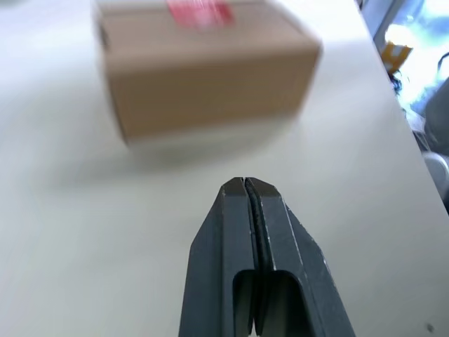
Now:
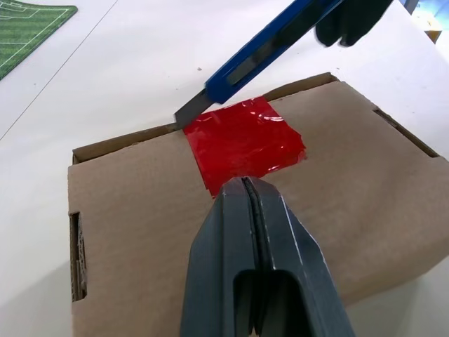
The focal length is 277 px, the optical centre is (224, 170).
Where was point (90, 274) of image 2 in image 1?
[109, 50]
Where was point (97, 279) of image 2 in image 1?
[113, 51]
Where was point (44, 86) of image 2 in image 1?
out of view
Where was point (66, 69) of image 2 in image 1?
out of view
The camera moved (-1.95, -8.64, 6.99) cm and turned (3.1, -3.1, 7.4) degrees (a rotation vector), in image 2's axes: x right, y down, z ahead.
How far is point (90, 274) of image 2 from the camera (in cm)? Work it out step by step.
Same point in image 1: (109, 50)
Lens distortion: small
Without the rotation = (109, 50) rotated by (-3.1, 3.1, -7.4) degrees = (115, 84)
Parallax in y = 84 - 274 = -190 px
Pixels from centre = 84 - 170 = -86 px
Depth = (focal length * move down - pixels from centre * move ahead) / parallax = (277 * (-8.64) - (-86) * 6.99) / (-190) = (-2393.28 - (-601.14)) / (-190) = -1792.14 / (-190) = 9.4 cm
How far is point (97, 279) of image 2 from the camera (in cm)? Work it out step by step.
Same point in image 1: (113, 51)
Lens distortion: small
Without the rotation = (113, 51) rotated by (-3.1, 3.1, -7.4) degrees = (119, 84)
Parallax in y = 84 - 279 = -195 px
Pixels from centre = 84 - 170 = -86 px
Depth = (focal length * move down - pixels from centre * move ahead) / parallax = (277 * (-8.64) - (-86) * 6.99) / (-195) = (-2393.28 - (-601.14)) / (-195) = -1792.14 / (-195) = 9.2 cm
